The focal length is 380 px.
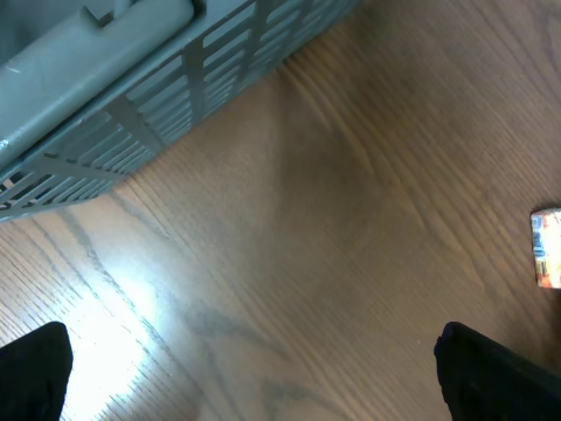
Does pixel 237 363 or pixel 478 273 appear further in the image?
pixel 478 273

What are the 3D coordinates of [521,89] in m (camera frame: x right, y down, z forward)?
(0.246, -0.124, 0.407)

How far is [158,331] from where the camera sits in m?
0.34

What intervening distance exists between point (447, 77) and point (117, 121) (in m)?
0.35

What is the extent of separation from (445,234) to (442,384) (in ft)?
1.05

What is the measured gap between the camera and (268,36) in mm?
206

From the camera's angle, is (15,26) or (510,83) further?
(510,83)

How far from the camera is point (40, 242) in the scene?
0.32 meters

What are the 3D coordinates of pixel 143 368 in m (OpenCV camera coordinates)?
(-0.126, 0.145, 0.337)

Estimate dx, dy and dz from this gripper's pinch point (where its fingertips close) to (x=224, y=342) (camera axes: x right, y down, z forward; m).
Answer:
(-0.044, 0.088, 0.255)

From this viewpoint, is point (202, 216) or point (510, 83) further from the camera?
point (510, 83)

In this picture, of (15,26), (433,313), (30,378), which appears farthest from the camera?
(433,313)

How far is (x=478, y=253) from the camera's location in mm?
394

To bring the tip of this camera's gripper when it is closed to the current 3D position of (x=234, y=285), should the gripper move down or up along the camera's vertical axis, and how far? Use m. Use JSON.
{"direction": "down", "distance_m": 0.036}

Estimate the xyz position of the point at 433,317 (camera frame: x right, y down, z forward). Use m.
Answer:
(0.149, 0.105, 0.384)

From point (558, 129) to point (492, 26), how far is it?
12.6 cm

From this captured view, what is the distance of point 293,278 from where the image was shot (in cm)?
36.2

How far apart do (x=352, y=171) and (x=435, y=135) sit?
93 mm

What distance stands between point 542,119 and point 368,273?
0.24 meters

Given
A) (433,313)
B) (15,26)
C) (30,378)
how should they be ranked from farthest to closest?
(433,313) → (15,26) → (30,378)

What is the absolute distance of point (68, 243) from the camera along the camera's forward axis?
12.91 inches

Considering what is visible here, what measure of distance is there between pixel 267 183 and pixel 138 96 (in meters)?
0.22

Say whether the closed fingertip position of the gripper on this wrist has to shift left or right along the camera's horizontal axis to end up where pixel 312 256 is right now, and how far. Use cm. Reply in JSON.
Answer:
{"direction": "right", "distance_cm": 3.8}

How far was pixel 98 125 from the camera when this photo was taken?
0.15 meters

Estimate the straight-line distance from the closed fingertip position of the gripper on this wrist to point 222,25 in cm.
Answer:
11.4

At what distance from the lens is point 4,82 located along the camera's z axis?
10.2 cm

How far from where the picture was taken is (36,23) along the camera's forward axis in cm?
31.4
